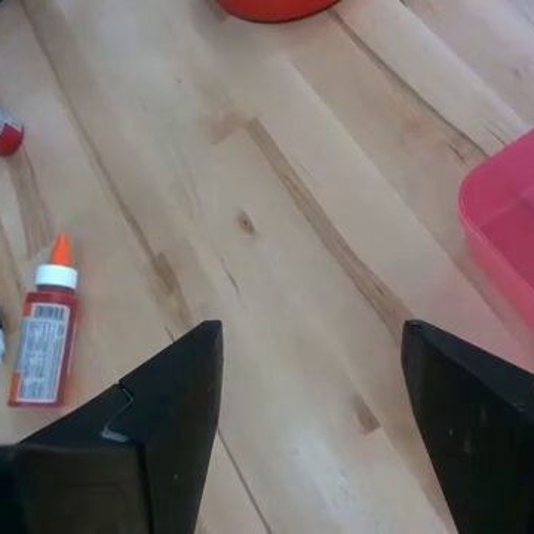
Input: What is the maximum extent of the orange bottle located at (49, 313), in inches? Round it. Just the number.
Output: 5
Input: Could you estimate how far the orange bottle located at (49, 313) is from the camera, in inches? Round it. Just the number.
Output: 13
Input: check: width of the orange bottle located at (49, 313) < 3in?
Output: yes
